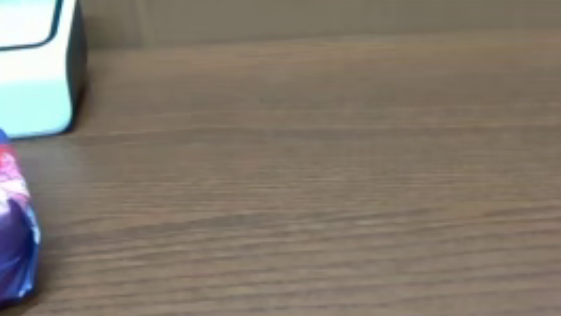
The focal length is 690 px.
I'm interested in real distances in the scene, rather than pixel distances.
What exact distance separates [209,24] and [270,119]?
16.7cm

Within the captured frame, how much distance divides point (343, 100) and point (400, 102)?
0.043 metres

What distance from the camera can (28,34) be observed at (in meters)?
0.502

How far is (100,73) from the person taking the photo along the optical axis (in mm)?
600

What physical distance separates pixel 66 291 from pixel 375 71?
30.6cm

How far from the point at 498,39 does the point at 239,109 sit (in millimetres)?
242

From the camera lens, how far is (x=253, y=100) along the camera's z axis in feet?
1.759

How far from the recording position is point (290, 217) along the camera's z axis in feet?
1.343

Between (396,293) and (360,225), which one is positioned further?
(360,225)

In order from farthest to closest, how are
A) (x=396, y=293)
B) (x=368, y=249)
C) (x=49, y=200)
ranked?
(x=49, y=200) → (x=368, y=249) → (x=396, y=293)

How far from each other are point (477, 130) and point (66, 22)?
309 millimetres

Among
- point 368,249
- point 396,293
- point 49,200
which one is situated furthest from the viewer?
point 49,200

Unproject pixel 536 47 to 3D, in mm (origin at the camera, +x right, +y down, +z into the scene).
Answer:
(213, -93, 576)

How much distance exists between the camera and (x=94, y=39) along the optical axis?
2.113ft

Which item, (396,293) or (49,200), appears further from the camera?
(49,200)

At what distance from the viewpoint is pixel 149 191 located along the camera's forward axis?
1.452 feet

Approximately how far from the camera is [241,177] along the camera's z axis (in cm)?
44.9

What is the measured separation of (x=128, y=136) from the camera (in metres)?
0.502

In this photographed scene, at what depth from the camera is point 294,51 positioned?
0.605 metres

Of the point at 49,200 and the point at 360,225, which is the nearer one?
the point at 360,225

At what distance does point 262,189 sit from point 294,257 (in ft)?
0.221

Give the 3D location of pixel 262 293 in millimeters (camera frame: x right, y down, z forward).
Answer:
(-10, 67, 359)

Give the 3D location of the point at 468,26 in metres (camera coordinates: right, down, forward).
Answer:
(0.170, -0.120, 0.622)
